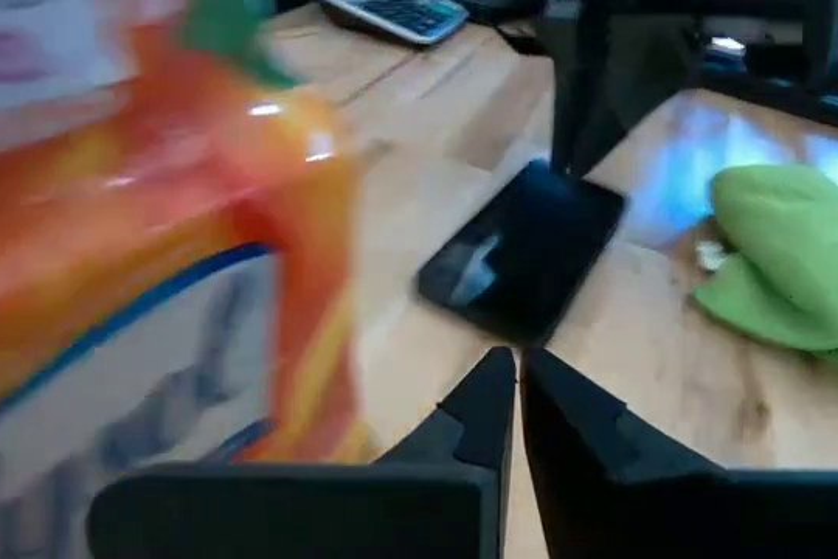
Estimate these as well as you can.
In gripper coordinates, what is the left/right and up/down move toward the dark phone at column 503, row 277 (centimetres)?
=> To line the gripper up with the dark phone at column 503, row 277 in its own frame, it should move 0.6 cm to the right and 3.3 cm down.
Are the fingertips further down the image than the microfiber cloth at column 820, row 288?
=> Yes.
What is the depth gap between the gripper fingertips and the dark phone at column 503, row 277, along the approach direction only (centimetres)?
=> About 16.0 cm.
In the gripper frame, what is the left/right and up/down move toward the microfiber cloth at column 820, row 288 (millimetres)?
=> The gripper should go 172 mm to the right and 35 mm down.
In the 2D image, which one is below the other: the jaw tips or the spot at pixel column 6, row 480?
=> The spot at pixel column 6, row 480 appears below the jaw tips in the 2D image.
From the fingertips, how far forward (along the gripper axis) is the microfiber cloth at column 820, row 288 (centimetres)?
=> That'd be 14.9 cm.
